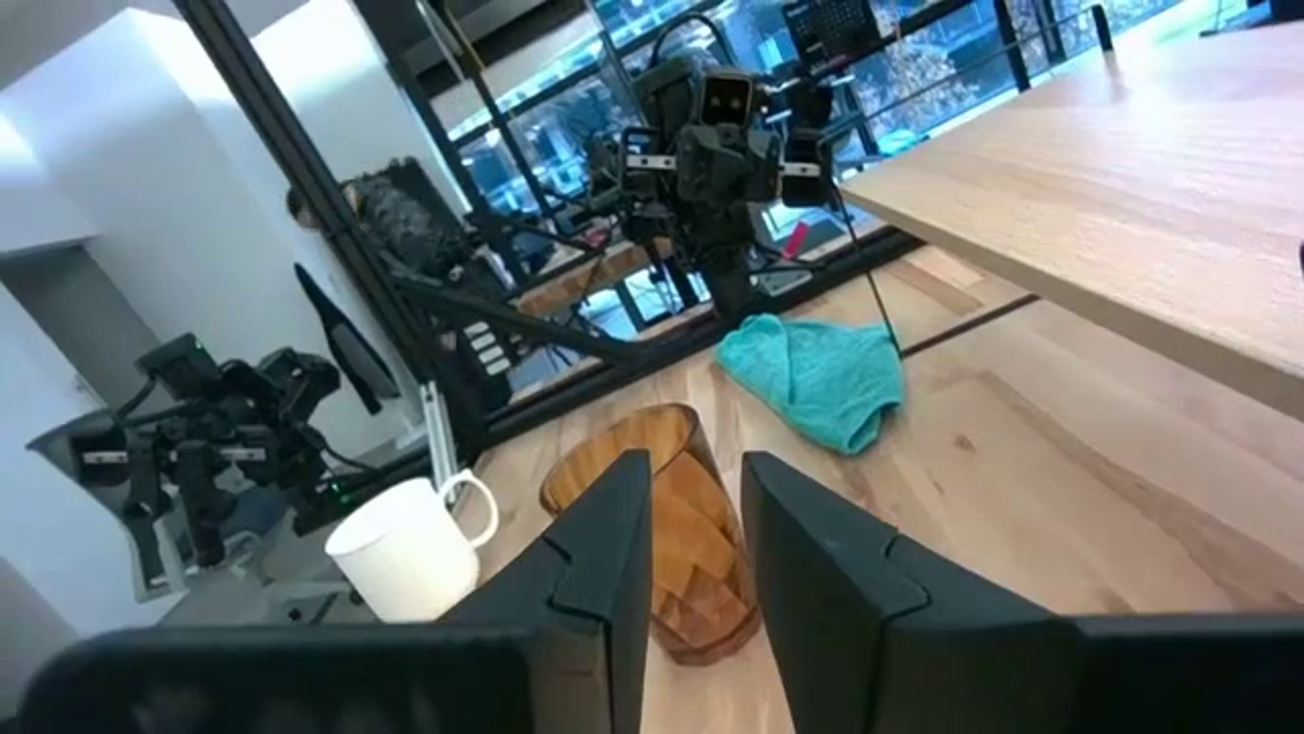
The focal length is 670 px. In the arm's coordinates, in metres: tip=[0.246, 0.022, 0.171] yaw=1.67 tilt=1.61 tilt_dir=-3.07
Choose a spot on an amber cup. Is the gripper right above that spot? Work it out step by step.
Amber cup: at (703, 592)
Going straight down, the gripper lands: below the picture
Gap right in the picture ≈ -0.052 m
Gap up in the picture ≈ 0.172 m
Picture right, in the arm's axes = (cos(yaw), sin(yaw)) = (cos(1.67), sin(1.67)) = (-0.099, 0.995)
Picture up, in the arm's axes = (-sin(yaw), cos(yaw)) = (-0.995, -0.099)
Move = gap right * picture right + gap up * picture up = -0.052 * (-0.099, 0.995) + 0.172 * (-0.995, -0.099) = (-0.166, -0.069) m
Goal = tip + move = (0.246, 0.022) + (-0.166, -0.069) = (0.080, -0.047) m
Distance to move = sqrt((-0.166)^2 + (-0.069)^2) = 0.180 m
Lined up (within 0.02 m)? 0.180 >= 0.02, so no
